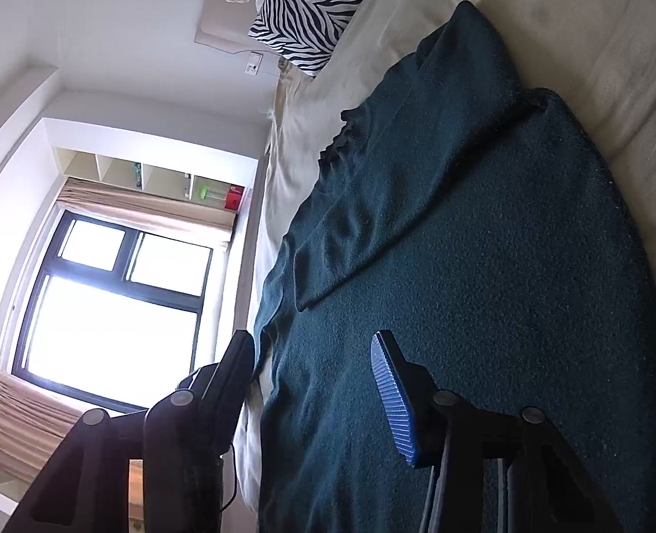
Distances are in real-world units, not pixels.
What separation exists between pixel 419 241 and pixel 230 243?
2269mm

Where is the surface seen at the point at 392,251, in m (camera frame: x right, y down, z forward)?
(0.053, -0.012, 0.257)

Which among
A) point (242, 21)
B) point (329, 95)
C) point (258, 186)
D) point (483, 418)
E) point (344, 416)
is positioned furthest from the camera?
point (258, 186)

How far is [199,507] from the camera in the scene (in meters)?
0.048

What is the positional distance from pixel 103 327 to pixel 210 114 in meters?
1.722

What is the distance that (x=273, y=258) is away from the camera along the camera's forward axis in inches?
24.75

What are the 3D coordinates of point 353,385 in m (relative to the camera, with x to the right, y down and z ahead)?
(0.023, 0.105, 0.265)

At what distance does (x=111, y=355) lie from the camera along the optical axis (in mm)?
1786

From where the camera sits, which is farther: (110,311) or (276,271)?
(110,311)

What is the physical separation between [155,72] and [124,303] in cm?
165.9

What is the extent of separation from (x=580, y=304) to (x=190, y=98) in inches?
89.68

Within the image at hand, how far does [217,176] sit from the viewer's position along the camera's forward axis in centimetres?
201.7

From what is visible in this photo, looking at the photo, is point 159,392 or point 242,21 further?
point 159,392

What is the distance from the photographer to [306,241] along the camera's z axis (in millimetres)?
430

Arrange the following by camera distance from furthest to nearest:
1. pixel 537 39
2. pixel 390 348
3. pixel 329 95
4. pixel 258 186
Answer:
pixel 258 186, pixel 329 95, pixel 537 39, pixel 390 348

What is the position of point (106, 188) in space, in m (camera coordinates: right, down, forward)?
(-1.741, -0.610, 1.972)

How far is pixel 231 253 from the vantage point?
213.1cm

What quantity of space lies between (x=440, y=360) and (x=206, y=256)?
8.095ft

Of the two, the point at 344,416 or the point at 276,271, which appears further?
the point at 276,271

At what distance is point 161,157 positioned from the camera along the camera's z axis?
1806mm

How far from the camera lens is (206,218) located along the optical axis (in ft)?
7.443

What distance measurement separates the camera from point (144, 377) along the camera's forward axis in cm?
184.5

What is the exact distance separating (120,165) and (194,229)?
837 millimetres
